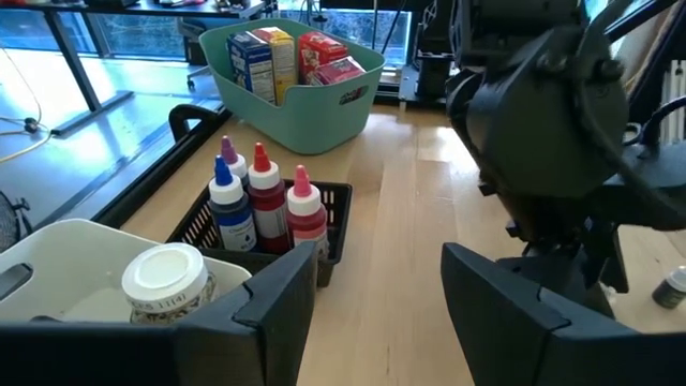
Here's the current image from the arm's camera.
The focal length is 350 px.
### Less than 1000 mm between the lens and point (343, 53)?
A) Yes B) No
A

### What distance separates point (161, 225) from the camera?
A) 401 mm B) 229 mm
A

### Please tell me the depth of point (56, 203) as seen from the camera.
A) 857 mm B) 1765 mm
B

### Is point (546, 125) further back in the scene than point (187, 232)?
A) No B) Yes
A

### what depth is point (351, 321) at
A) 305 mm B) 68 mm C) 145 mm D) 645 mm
A

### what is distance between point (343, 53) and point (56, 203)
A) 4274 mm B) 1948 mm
B

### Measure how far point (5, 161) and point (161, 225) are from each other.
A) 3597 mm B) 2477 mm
B

